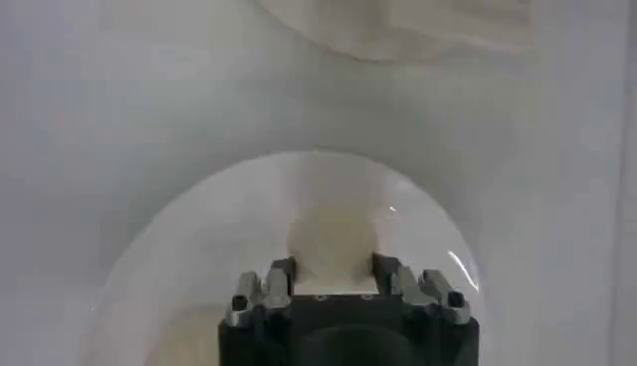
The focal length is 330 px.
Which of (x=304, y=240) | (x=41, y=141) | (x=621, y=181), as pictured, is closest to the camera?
(x=304, y=240)

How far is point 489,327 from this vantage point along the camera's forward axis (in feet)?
0.990

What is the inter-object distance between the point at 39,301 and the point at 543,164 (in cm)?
44.8

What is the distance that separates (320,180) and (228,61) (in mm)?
119

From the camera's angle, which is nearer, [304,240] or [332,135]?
[304,240]

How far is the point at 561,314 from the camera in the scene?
33.4cm

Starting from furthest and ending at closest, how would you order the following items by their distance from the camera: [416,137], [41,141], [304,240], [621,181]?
[621,181] > [416,137] > [41,141] > [304,240]

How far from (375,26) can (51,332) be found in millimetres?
339

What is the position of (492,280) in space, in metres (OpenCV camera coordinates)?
(0.166, 0.090, 0.312)

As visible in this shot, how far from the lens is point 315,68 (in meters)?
0.271

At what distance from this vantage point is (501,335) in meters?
0.313

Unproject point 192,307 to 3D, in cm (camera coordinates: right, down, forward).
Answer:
(-9.4, 8.8, 23.6)

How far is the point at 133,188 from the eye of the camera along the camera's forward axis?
235 millimetres

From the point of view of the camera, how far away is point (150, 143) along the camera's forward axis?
0.238 m

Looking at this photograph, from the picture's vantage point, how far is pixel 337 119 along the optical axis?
0.903 ft

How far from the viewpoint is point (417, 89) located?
0.295 metres

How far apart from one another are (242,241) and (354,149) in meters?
0.119

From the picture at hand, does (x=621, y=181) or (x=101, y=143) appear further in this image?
(x=621, y=181)

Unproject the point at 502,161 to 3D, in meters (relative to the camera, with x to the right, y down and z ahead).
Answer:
(0.179, -0.026, 0.318)

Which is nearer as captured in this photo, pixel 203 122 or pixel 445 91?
pixel 203 122

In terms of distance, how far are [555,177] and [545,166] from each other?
0.017m

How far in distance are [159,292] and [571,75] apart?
445 mm

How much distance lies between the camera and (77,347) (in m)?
0.224
